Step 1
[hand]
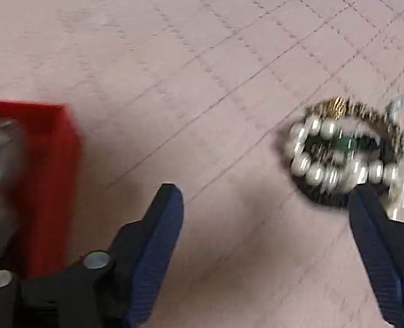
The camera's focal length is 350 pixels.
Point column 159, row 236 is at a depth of 10.1 cm.
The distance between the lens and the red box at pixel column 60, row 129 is 16.1 cm.
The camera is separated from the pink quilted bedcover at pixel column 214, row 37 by 22.8 cm.
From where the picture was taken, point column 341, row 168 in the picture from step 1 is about 17.2 cm away.
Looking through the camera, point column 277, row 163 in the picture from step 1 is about 19.2 cm away.
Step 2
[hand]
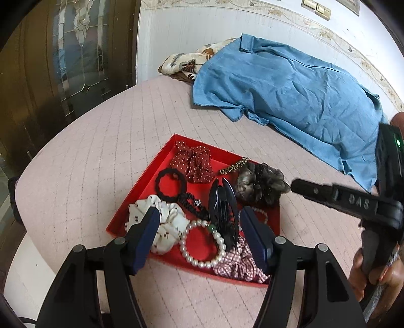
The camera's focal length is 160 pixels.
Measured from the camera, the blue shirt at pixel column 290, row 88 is 44.9 cm away.
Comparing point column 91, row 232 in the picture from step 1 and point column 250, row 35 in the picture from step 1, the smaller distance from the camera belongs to point column 91, row 232 in the picture from step 1.
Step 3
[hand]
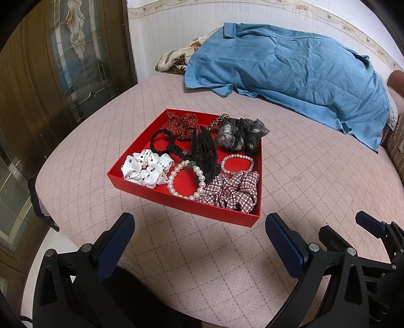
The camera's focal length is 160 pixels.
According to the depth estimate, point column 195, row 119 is 35.2 cm from the camera.
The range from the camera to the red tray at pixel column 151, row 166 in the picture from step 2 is 25.1 cm.
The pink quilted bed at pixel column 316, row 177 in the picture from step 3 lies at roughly 26.8 cm from the camera.
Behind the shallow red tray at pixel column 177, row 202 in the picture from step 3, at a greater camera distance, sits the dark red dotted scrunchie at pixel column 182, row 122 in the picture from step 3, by 13.0 cm.
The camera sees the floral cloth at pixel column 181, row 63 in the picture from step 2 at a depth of 57.7 cm.
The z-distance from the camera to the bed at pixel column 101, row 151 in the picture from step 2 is 29.8 cm.
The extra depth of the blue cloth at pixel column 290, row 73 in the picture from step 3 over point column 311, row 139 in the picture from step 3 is 6.5 cm.
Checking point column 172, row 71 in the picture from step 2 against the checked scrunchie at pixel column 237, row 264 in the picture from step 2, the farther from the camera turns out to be point column 172, row 71 in the picture from step 2.
